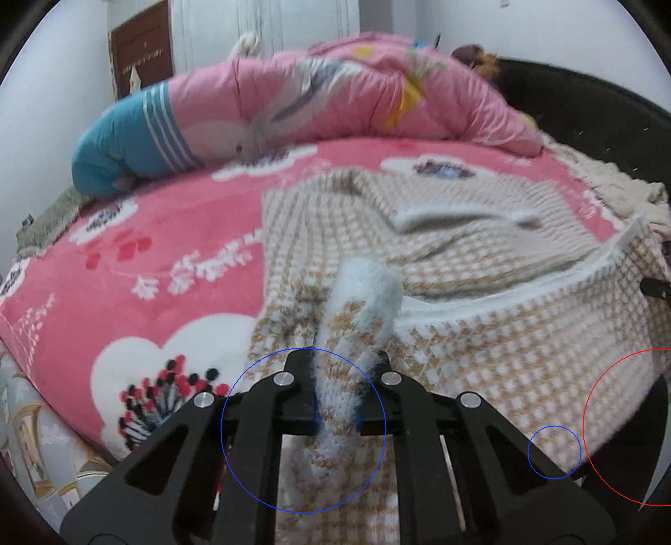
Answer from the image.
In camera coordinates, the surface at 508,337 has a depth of 6 in.
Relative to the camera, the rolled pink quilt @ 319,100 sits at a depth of 22 in.
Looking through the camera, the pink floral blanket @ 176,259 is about 11 in away.
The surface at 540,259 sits 7 in from the camera.
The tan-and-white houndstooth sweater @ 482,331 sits 6 in from the camera.
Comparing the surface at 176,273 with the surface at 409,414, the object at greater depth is the surface at 176,273.
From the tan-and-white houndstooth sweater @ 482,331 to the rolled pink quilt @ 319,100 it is 25 in.
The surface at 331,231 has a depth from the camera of 9 in.
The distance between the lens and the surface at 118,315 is 8 in.
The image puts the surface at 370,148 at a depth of 22 in.
